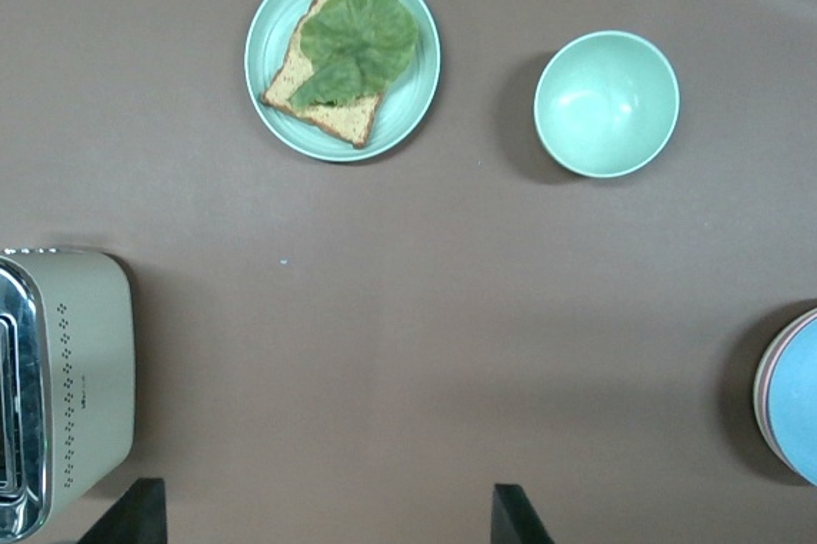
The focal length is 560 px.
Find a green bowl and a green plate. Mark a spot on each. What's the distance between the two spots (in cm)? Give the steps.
Green bowl: pixel (606, 97), depth ≈ 56.4 cm
Green plate: pixel (409, 97), depth ≈ 57.6 cm
Difference in the image plane ≈ 20.2 cm
Depth difference = 57.6 - 56.4 = 1.2 cm
Straight-line distance = √(difference in the image plane² + depth difference²) = √(20.2² + 1.2²) = 20.2 cm
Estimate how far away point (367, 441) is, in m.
0.619
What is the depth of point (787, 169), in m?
0.568
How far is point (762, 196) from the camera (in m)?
0.572
